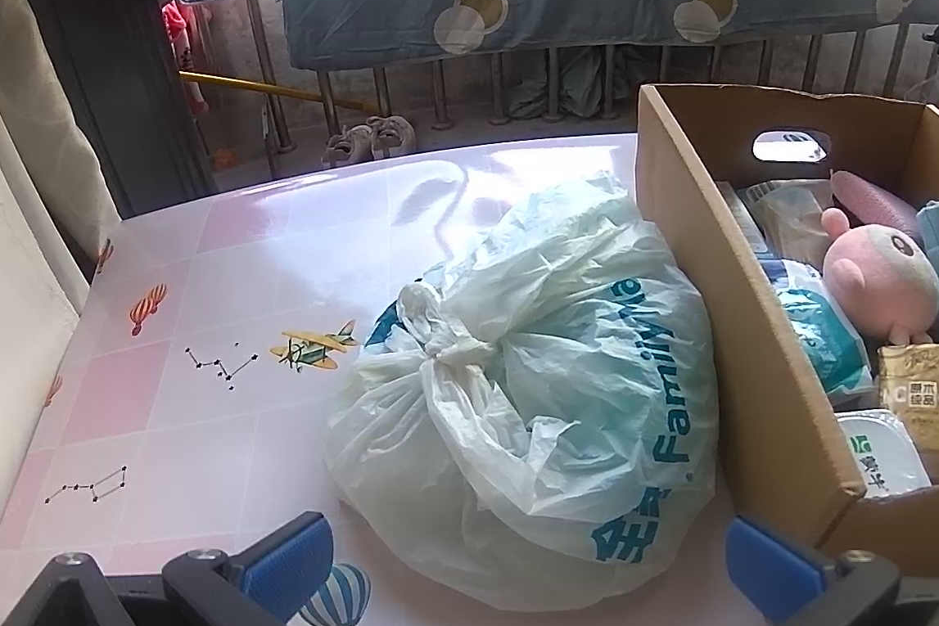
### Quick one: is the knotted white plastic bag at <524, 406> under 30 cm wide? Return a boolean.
True

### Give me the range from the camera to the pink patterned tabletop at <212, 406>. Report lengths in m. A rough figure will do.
0.40 m

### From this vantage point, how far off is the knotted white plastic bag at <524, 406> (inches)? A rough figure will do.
12 in

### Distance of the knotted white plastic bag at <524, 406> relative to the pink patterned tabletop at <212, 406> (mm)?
256 mm

